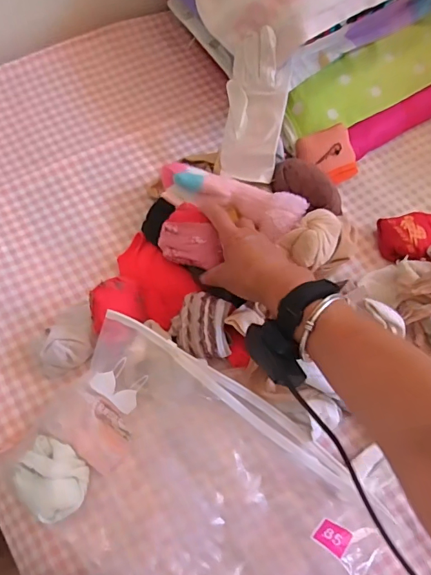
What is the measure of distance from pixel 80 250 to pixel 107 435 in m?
0.251

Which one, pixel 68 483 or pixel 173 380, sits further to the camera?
pixel 173 380

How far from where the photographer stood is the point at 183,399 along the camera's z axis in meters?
0.499

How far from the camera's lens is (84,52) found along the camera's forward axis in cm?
72.3

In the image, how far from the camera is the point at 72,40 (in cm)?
72.2

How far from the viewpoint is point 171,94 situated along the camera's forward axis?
725mm

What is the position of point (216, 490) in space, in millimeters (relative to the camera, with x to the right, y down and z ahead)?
(1, 218, 464)

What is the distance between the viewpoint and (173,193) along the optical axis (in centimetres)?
58.1

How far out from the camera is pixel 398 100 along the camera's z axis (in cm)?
68.2

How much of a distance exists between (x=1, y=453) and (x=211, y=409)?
23.9cm

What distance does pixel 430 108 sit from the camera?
2.363 ft

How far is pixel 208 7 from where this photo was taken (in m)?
0.612

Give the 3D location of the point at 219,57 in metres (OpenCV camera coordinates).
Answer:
(0.006, -0.345, 0.681)

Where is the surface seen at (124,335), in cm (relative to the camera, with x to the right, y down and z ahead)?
(-9.9, 5.2, 47.1)

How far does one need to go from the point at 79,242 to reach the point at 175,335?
7.69 inches

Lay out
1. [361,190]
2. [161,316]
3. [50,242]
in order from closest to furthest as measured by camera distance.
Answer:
[161,316] < [50,242] < [361,190]

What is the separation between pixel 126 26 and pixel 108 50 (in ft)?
0.190

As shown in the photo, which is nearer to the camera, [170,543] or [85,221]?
[170,543]

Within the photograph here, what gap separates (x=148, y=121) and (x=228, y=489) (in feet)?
1.771

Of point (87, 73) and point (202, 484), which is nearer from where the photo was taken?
point (202, 484)

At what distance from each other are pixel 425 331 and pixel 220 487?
0.955 ft

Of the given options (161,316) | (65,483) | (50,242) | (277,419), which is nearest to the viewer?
(65,483)

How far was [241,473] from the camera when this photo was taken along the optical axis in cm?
46.2
